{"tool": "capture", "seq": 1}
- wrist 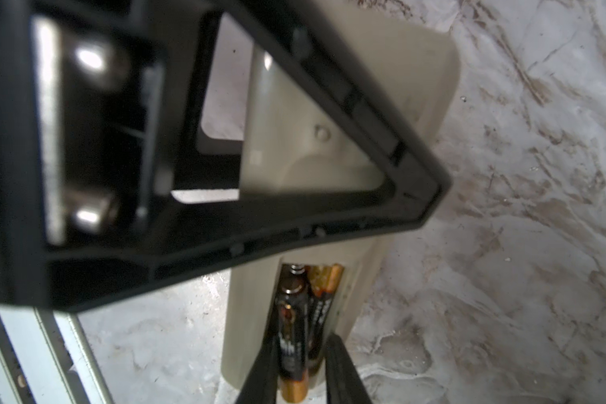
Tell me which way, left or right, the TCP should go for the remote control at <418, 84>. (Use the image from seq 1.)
Right

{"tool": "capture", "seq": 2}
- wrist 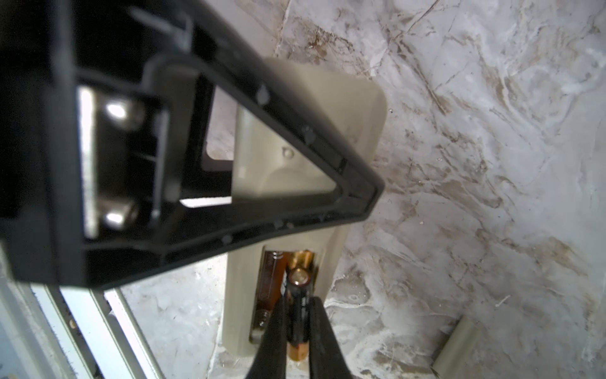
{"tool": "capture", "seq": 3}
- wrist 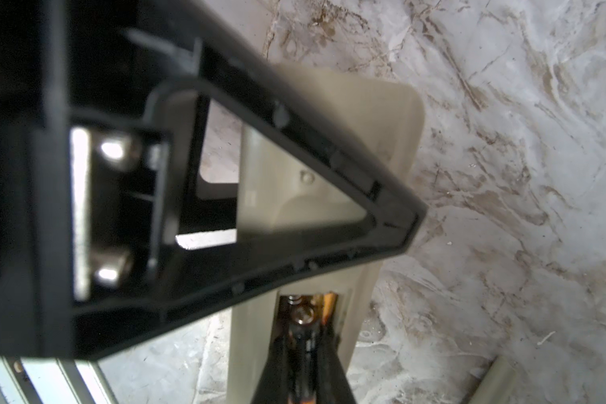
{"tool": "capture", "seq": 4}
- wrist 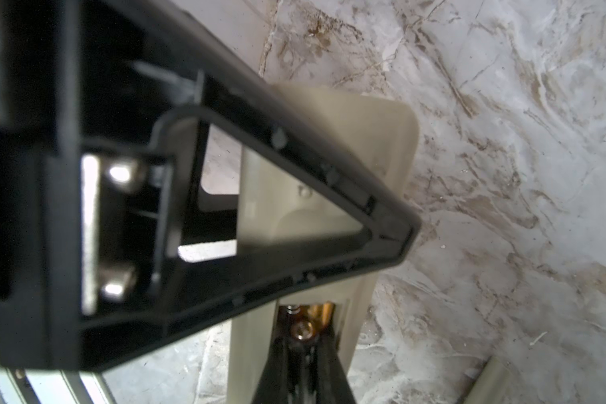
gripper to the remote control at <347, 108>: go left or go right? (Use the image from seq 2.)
Right

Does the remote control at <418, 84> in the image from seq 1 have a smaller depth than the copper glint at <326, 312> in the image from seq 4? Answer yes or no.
Yes

